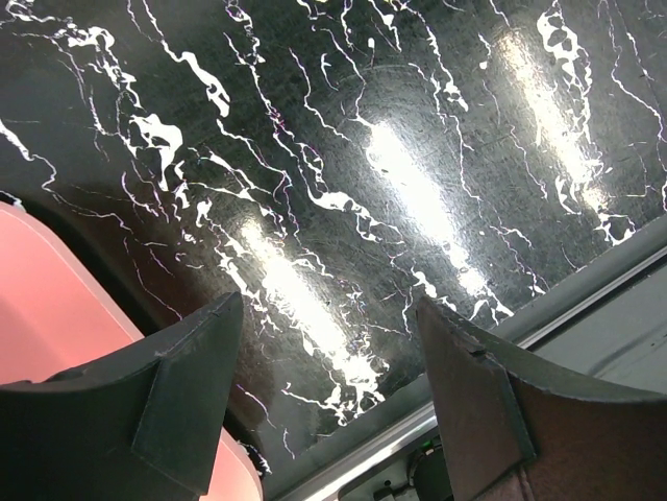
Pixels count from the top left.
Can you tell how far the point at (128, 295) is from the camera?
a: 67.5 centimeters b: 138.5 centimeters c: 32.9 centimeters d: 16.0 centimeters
c
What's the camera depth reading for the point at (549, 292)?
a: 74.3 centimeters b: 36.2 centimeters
b
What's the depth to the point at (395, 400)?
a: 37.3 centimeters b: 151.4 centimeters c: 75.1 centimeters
a
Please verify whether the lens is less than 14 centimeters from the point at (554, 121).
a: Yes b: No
b
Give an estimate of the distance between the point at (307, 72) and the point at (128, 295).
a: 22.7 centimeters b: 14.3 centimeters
a
